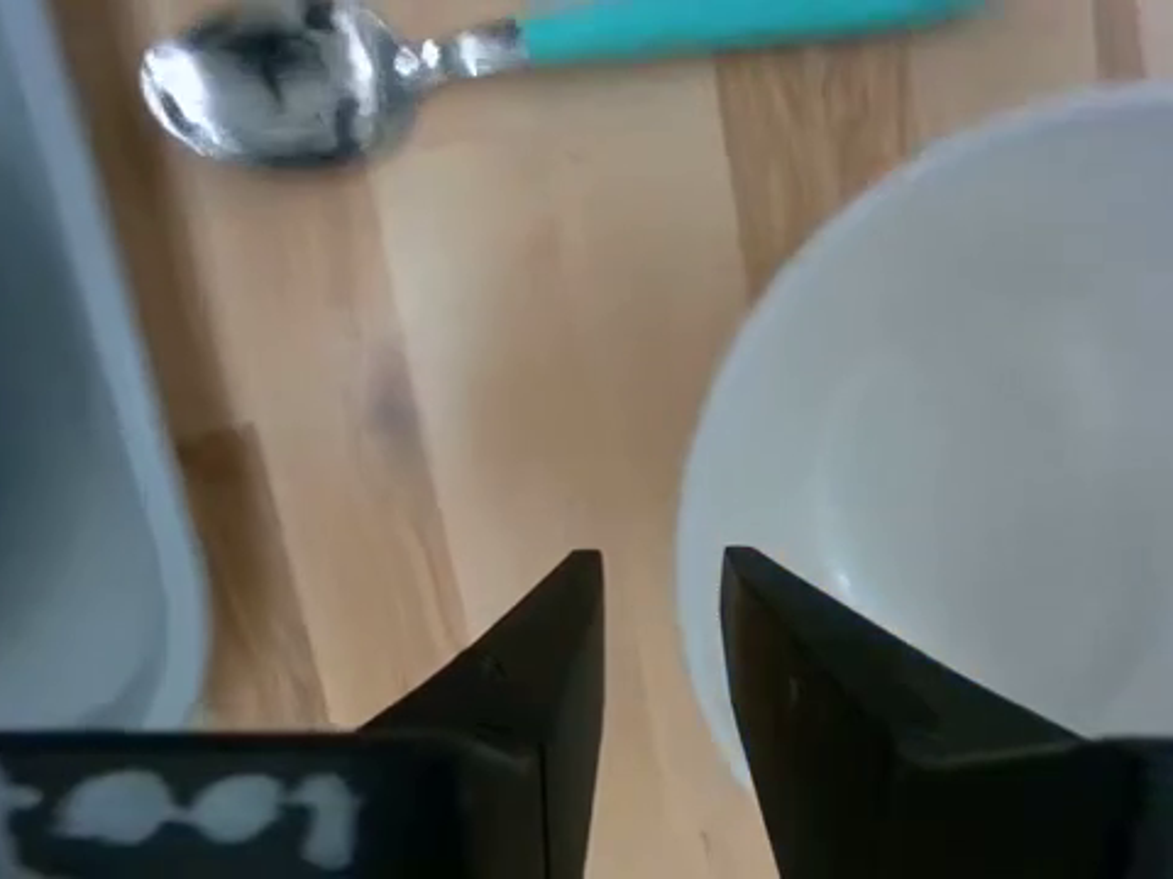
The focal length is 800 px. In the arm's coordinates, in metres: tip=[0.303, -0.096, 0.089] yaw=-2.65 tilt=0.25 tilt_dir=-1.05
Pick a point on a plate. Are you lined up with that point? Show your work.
Plate: pixel (1037, 440)
Going straight down, the gripper lands at: (643, 482)
Gap right in the image ~ 0.102 m
Gap up in the image ~ 0.011 m
Image right, in the arm's axes = (cos(yaw), sin(yaw)) = (cos(-2.65), sin(-2.65)) = (-0.882, -0.472)
Image up, in the arm's axes = (-sin(yaw), cos(yaw)) = (0.472, -0.882)
Move = gap right * image right + gap up * image up = 0.102 * (-0.882, -0.472) + 0.011 * (0.472, -0.882) = (-0.085, -0.058) m
Target = tip + move = (0.303, -0.096) + (-0.085, -0.058) = (0.218, -0.154) m
Distance to move = sqrt((-0.085)**2 + (-0.058)**2) = 0.103 m
Lined up (within 0.02 m)? 0.103 >= 0.02, so no
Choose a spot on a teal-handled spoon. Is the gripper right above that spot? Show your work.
Teal-handled spoon: pixel (292, 84)
Going straight down, the gripper lands at: (643, 482)
Gap right in the image ~ -0.081 m
Gap up in the image ~ 0.096 m
Image right, in the arm's axes = (cos(yaw), sin(yaw)) = (cos(-2.65), sin(-2.65)) = (-0.882, -0.472)
Image up, in the arm's axes = (-sin(yaw), cos(yaw)) = (0.472, -0.882)
Move = gap right * image right + gap up * image up = -0.081 * (-0.882, -0.472) + 0.096 * (0.472, -0.882) = (0.117, -0.046) m
Target = tip + move = (0.303, -0.096) + (0.117, -0.046) = (0.420, -0.142) m
Distance to move = sqrt(0.117**2 + (-0.046)**2) = 0.126 m
Lined up (within 0.02 m)? 0.126 >= 0.02, so no
